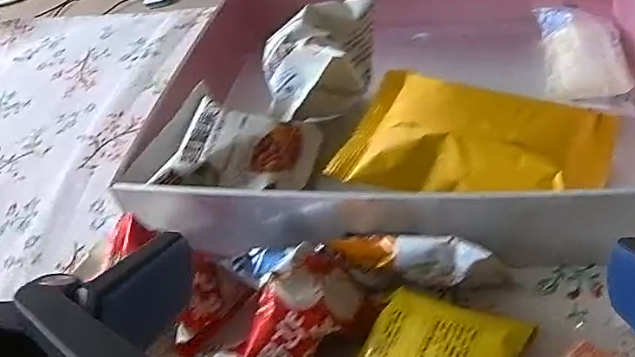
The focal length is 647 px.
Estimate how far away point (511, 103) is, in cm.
28.7
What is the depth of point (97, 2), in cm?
129.4
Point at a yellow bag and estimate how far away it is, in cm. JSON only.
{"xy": [473, 137], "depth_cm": 27.4}
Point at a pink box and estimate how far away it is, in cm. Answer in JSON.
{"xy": [402, 212], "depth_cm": 25.2}
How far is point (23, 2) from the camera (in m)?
1.390
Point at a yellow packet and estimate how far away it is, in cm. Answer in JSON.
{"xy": [433, 351], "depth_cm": 21.6}
